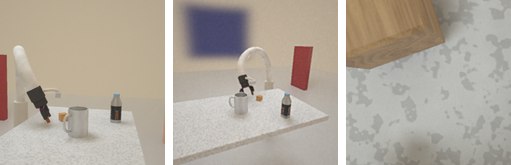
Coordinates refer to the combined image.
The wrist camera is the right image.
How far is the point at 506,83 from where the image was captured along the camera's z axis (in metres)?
0.115

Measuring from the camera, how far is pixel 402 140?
12.5 cm

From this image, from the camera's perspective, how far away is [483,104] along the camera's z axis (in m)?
0.117

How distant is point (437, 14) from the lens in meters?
0.121

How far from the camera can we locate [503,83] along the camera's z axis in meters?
0.115
